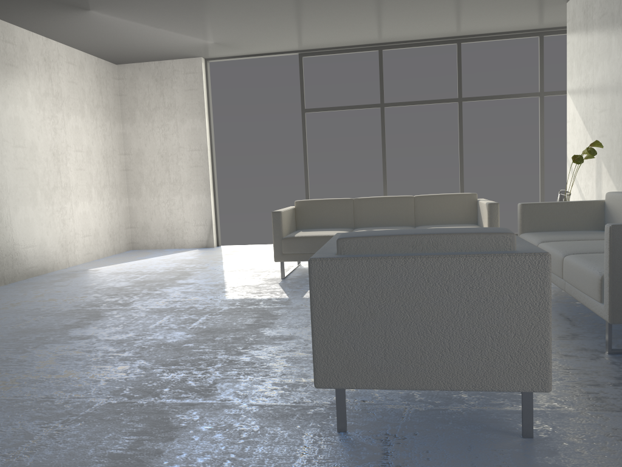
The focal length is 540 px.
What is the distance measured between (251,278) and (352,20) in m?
2.96

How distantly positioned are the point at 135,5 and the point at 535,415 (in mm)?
4722

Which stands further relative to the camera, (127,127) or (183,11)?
(127,127)

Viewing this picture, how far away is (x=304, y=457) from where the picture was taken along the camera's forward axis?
5.43 ft

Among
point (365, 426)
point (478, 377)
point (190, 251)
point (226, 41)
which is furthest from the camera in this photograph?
point (190, 251)

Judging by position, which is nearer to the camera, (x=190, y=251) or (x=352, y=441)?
(x=352, y=441)

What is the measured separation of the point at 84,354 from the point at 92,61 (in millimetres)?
4960

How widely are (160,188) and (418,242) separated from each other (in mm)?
6075

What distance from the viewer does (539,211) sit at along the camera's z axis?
4.06m

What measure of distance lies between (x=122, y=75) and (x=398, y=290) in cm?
659

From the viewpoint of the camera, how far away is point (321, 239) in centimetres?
457

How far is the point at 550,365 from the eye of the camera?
166cm

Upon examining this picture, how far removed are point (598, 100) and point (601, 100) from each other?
62mm

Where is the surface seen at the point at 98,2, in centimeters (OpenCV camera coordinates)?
(-189, -205, 479)

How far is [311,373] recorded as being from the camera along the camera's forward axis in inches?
93.2

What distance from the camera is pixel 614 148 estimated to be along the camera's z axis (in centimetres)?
436

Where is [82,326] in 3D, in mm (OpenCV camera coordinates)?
(-1430, 584, 3376)

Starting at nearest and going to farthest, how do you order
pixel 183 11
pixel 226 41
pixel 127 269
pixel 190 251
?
pixel 183 11, pixel 127 269, pixel 226 41, pixel 190 251

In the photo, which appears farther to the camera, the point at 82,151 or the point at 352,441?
the point at 82,151

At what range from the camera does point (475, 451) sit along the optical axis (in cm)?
164

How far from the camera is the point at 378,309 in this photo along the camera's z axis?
67.9 inches

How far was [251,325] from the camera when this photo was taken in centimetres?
321

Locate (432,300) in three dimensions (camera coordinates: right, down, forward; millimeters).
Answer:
(381, 211, 1693)
